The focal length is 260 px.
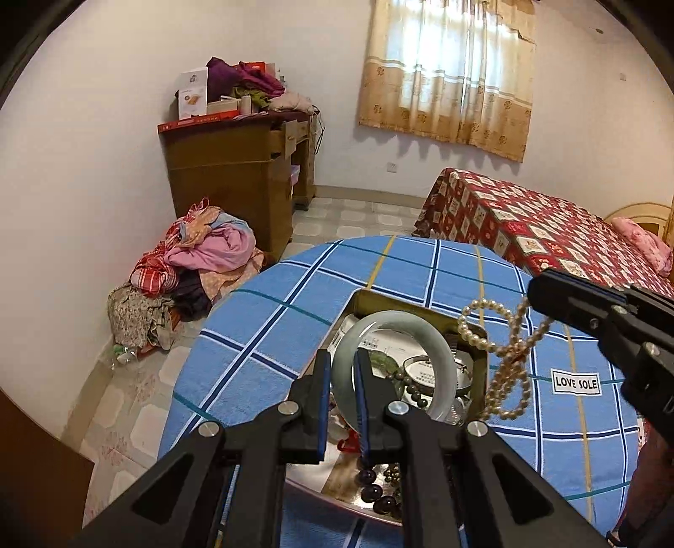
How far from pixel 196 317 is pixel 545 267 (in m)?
1.272

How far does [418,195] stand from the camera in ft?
7.054

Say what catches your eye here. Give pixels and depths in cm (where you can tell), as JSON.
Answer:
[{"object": "pearl necklace", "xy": [508, 358]}, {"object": "tray", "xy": [434, 314], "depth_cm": 24.9}, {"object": "bangle", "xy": [394, 367]}]

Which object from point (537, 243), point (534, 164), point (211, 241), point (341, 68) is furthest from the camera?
point (534, 164)

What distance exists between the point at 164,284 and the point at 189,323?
0.733 ft

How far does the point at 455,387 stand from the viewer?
0.127 meters

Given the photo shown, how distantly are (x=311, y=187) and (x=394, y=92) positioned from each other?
1056mm

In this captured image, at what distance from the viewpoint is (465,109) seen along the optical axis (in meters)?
1.512

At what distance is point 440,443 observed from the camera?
6.4 cm

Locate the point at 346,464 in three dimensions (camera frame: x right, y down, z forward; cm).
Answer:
(0.5, 13.4, 16.8)

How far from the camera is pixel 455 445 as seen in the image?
0.062 meters

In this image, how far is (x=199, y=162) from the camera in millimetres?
971

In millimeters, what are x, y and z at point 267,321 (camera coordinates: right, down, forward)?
(-78, 32, 270)

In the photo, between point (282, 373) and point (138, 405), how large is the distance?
2.993 feet

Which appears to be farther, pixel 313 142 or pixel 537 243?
pixel 313 142

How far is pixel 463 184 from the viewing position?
973mm

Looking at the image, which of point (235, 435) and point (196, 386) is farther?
point (196, 386)

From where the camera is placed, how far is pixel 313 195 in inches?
83.61
